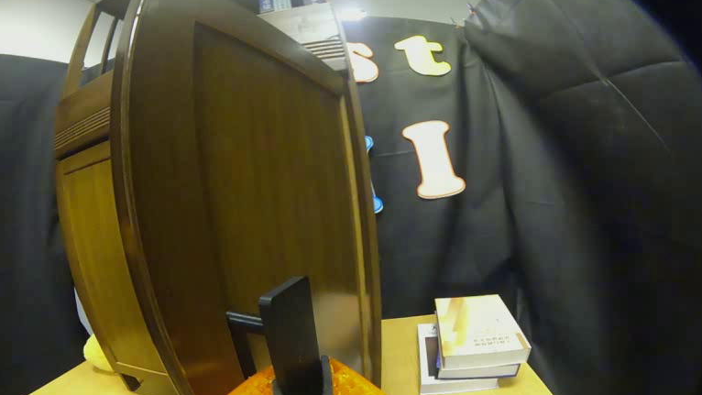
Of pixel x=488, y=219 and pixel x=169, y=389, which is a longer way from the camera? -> Pixel x=488, y=219.
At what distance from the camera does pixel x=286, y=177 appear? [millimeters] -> Approximately 211 mm.
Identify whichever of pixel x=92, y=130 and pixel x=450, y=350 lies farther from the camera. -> Pixel x=450, y=350.
